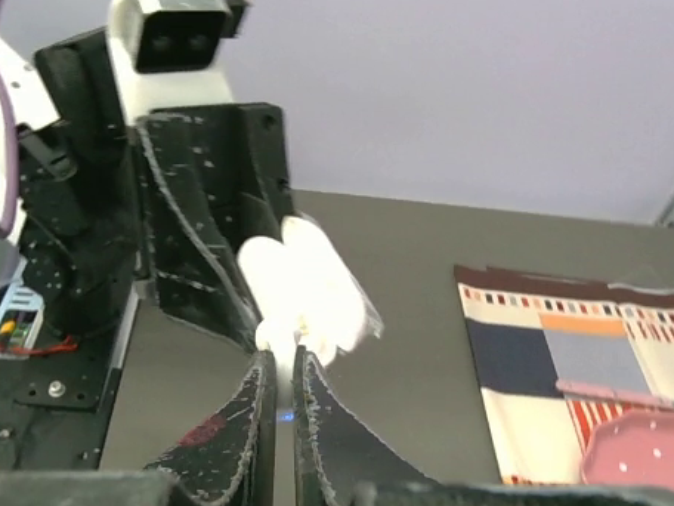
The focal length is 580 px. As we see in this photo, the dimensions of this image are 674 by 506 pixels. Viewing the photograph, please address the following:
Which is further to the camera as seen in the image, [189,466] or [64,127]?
[64,127]

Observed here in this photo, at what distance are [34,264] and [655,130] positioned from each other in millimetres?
763

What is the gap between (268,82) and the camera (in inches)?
28.47

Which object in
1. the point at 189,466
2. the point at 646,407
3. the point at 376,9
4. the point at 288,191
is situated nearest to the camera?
the point at 189,466

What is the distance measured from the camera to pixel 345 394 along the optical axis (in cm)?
53.8

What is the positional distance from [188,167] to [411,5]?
493 millimetres

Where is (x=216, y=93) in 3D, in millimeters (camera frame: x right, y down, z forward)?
(-62, -81, 299)

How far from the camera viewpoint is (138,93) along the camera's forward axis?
27.8 cm

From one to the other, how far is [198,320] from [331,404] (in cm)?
18.2

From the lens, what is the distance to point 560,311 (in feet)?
2.202

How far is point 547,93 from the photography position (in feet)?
2.465

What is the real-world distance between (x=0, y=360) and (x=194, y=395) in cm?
17.6

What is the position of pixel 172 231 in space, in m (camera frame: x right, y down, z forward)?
(-0.081, -0.010, 0.279)

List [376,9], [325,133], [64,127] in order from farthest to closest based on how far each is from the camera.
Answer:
[325,133] > [376,9] > [64,127]

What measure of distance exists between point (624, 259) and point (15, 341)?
719mm

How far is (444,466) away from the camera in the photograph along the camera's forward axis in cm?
50.0

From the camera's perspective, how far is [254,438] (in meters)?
0.089

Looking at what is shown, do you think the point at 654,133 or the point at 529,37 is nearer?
the point at 529,37

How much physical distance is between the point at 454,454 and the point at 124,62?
1.354ft

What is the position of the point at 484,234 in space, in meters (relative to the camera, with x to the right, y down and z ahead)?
(0.187, -0.023, 0.756)

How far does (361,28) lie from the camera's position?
0.687 m

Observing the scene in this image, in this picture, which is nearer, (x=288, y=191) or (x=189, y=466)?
(x=189, y=466)

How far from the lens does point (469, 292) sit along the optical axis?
670 mm
